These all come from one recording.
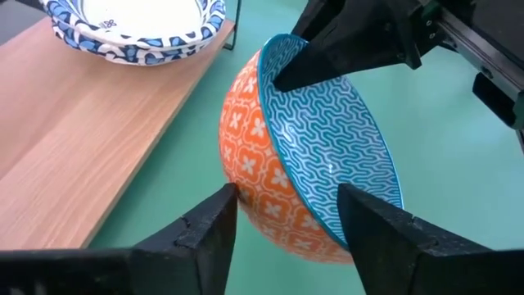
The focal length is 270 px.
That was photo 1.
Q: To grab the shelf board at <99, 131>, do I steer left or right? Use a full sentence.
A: To grasp the shelf board at <99, 131>, the jaws have to slide left.
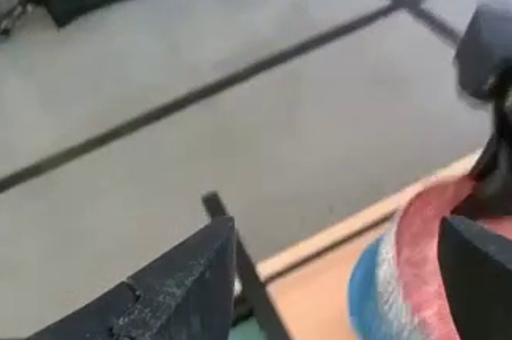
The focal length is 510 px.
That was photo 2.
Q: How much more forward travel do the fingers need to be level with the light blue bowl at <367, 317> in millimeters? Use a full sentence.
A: Counting only the direction the gripper points, the light blue bowl at <367, 317> is ahead of the jaw tips by 173 mm.
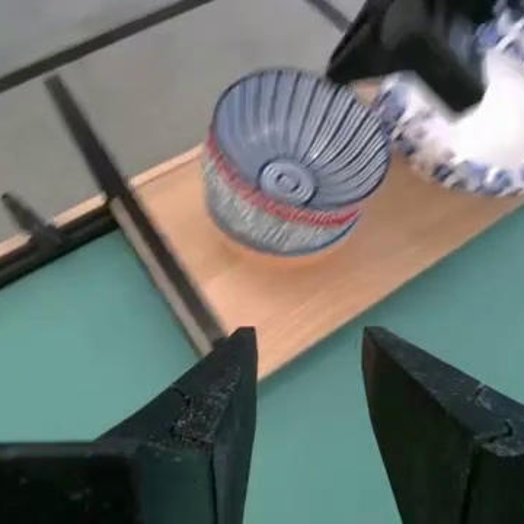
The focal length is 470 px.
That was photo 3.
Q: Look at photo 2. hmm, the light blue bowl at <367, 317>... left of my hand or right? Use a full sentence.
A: To bring the tool in line with the light blue bowl at <367, 317>, nudge it right.
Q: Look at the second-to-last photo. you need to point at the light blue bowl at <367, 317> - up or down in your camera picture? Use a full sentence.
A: In the wrist camera image, pointing straight at the light blue bowl at <367, 317> requires the gripper to move down.
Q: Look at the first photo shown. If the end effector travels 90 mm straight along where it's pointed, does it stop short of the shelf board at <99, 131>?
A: yes
